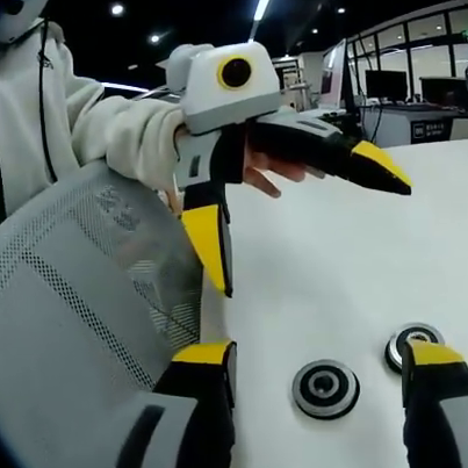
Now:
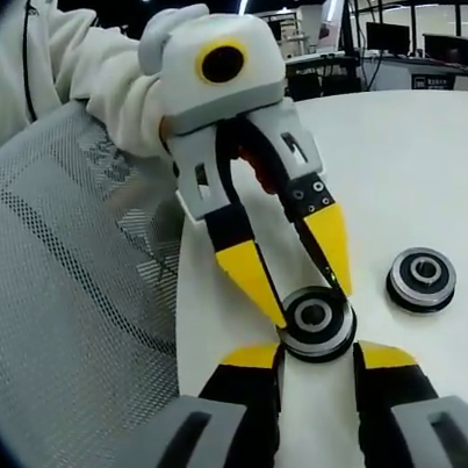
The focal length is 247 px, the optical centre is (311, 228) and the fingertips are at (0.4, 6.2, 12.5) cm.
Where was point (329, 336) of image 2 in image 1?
[336, 400]
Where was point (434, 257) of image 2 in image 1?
[427, 331]
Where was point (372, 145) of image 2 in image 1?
[372, 215]
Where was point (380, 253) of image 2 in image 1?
[380, 329]
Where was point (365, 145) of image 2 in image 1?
[366, 216]
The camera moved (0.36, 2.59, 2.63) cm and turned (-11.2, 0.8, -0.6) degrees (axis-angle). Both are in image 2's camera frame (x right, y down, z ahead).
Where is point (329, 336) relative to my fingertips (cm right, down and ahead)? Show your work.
Same point in image 1: (336, 400)
Lens distortion: too large to triangulate
Estimated depth ≈ 11.6 cm
Right of the camera ≈ 0.9 cm
Down from the camera ≈ 5.5 cm
From the fingertips = (right, down, depth) - fingertips = (0.9, 5.5, 11.6) - (0.4, 6.2, 12.5) = (0.5, -0.7, -0.9) cm
Is that point where the fingertips would close? yes
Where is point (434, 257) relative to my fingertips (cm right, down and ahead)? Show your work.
Same point in image 1: (427, 331)
Lens distortion: too large to triangulate
Estimated depth ≈ 14.1 cm
Right of the camera ≈ 7.8 cm
Down from the camera ≈ 1.8 cm
From the fingertips = (right, down, depth) - fingertips = (7.8, 1.8, 14.1) - (0.4, 6.2, 12.5) = (7.4, -4.4, 1.6) cm
Is that point where the fingertips would close? no
